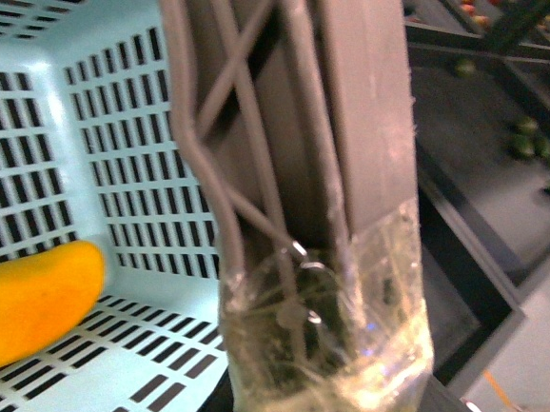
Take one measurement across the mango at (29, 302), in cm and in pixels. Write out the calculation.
True size: about 6.3 cm
Edges: (13, 261), (47, 346)
Size in pixels = sqrt((47 - 13)^2 + (346 - 261)^2) = 92 px
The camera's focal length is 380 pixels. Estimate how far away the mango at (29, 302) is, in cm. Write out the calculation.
Distance = focal length * true size / size in pixels = 380 * 6.3 / 92 = 26.0 cm
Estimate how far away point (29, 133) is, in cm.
28.3
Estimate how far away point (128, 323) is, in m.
0.283
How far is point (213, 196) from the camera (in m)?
0.068
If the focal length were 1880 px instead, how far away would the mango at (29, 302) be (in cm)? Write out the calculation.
Distance = focal length * true size / size in pixels = 1880 * 6.3 / 92 = 128.7 cm
